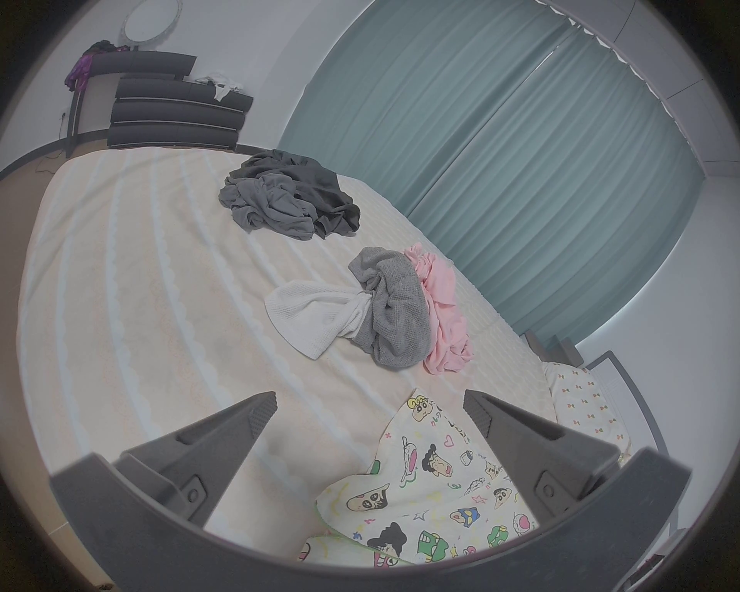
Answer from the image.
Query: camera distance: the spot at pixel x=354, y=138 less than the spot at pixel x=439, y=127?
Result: no
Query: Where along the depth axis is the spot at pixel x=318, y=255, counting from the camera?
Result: Seen from the camera, the spot at pixel x=318, y=255 lies at a depth of 413 mm.
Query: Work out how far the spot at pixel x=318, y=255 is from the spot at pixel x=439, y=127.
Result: The straight-line distance between the spot at pixel x=318, y=255 and the spot at pixel x=439, y=127 is 1440 mm.
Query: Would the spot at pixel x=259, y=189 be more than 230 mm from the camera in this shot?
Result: yes
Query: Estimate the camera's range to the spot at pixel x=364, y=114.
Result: The spot at pixel x=364, y=114 appears at a camera distance of 1304 mm.
